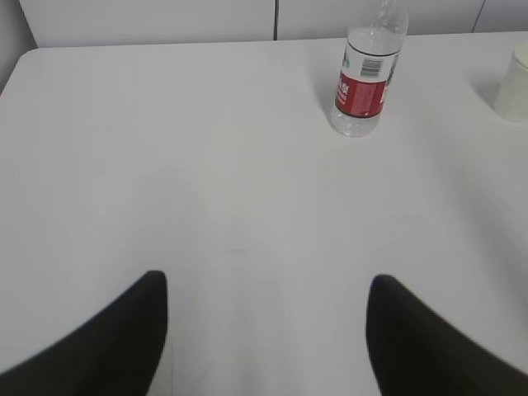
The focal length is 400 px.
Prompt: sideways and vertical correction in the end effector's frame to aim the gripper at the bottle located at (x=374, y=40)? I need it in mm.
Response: The in-plane displacement from the gripper axis to the bottle located at (x=374, y=40) amounts to 115 mm right and 59 mm up.

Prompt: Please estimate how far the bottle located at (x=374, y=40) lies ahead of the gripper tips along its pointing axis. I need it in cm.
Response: For the fingertips to be even with the bottle located at (x=374, y=40), the arm must advance 36.7 cm.

